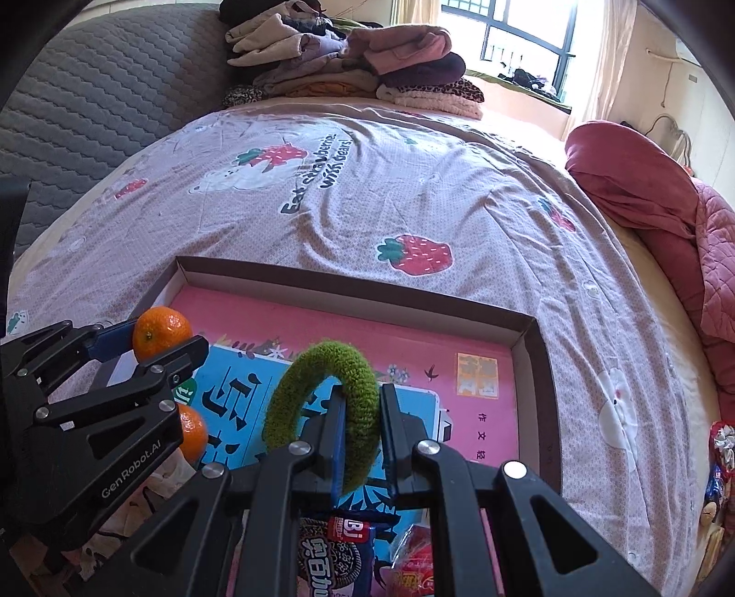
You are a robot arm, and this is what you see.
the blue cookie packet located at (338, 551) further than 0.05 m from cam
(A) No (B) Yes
B

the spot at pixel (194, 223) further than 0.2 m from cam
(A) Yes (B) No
A

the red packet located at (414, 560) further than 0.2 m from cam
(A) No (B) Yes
A

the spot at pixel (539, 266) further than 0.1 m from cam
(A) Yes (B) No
A

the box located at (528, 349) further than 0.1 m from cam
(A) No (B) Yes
B

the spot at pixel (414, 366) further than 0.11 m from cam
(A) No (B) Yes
B

